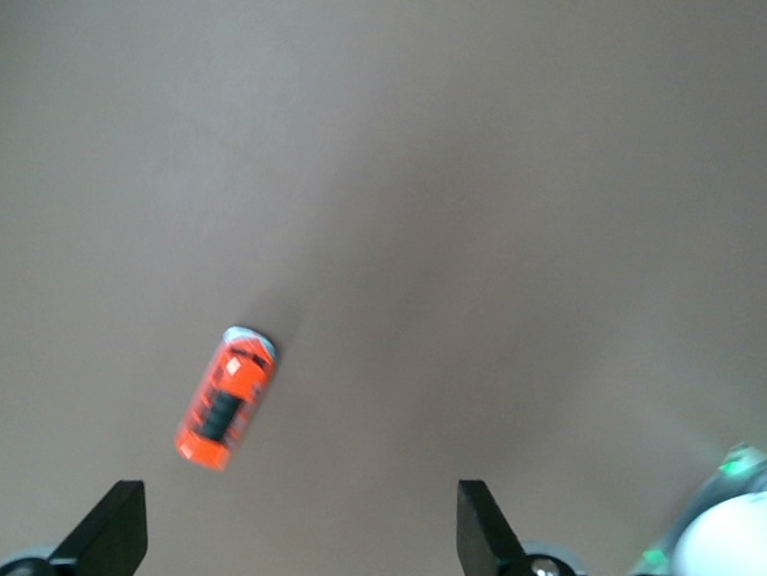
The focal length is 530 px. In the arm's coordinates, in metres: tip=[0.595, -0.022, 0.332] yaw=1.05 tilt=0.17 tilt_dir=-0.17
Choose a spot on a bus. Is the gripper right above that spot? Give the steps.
Bus: at (225, 397)
Going straight down, the gripper lands at: (302, 266)
Offset right in the image ~ -0.071 m
Offset up in the image ~ -0.107 m
Image right, in the arm's axes = (cos(yaw), sin(yaw)) = (cos(1.05), sin(1.05)) = (0.498, 0.867)
Image up, in the arm's axes = (-sin(yaw), cos(yaw)) = (-0.867, 0.498)
Move = offset right * image right + offset up * image up = -0.071 * (0.498, 0.867) + (-0.107) * (-0.867, 0.498) = (0.057, -0.115) m
Goal = tip + move = (0.595, -0.022) + (0.057, -0.115) = (0.652, -0.137) m
Length of the move = sqrt(0.057**2 + (-0.115)**2) = 0.128 m
Lined up (within 0.02 m)? 0.128 >= 0.02, so no
